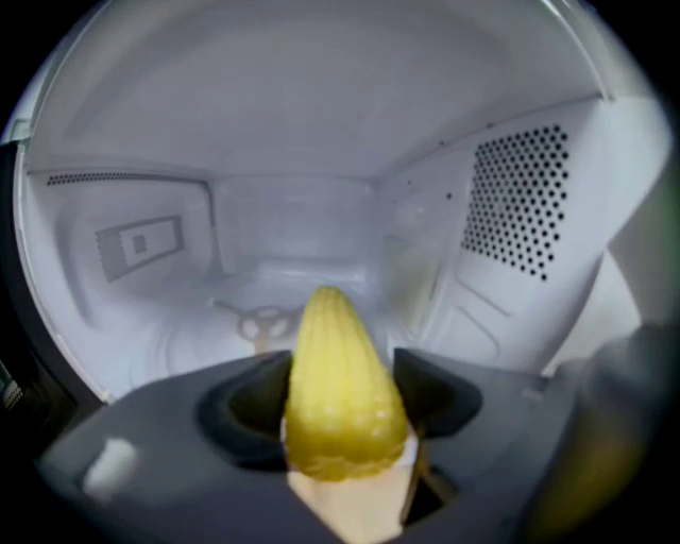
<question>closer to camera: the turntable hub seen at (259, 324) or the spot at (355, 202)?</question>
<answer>turntable hub seen at (259, 324)</answer>
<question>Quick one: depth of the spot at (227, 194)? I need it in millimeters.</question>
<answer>217</answer>
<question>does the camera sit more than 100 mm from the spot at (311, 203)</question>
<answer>yes</answer>
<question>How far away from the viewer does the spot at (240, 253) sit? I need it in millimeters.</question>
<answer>257</answer>
